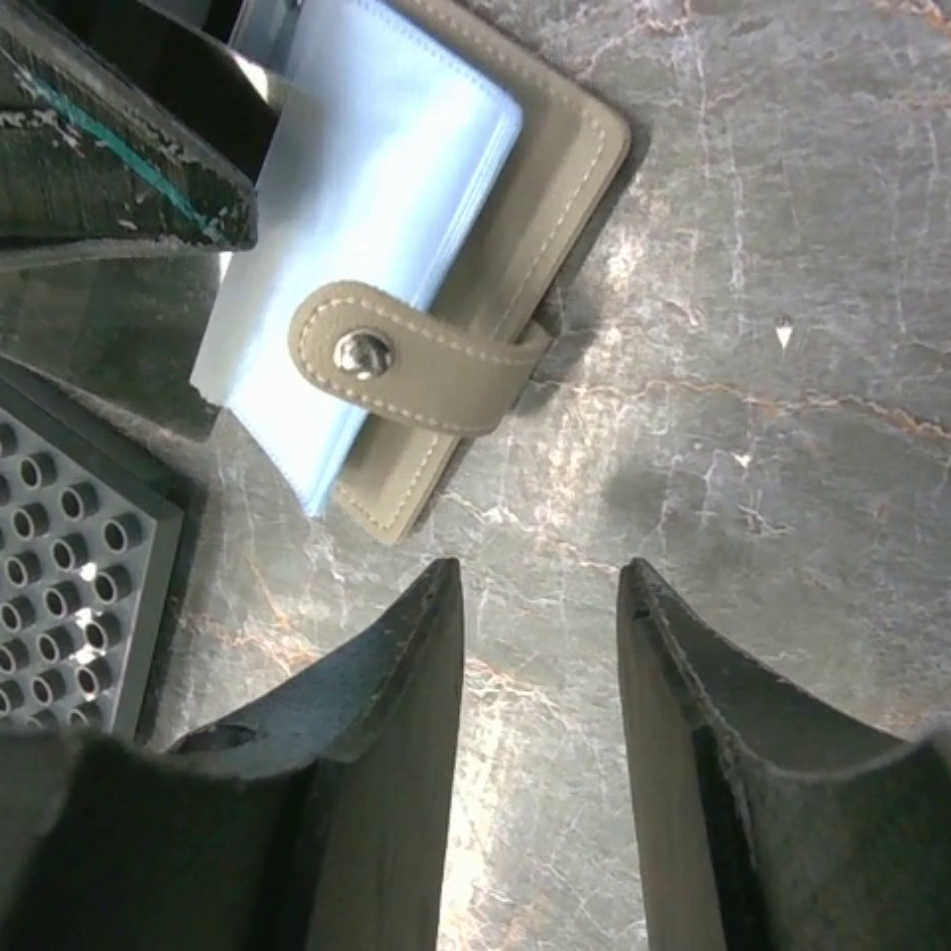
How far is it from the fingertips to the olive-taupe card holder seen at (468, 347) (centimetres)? It's 4.1 cm.
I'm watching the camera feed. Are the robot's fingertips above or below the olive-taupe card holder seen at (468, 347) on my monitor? In the photo, the robot's fingertips are below the olive-taupe card holder seen at (468, 347).
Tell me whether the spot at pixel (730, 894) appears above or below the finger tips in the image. The spot at pixel (730, 894) appears below the finger tips in the image.
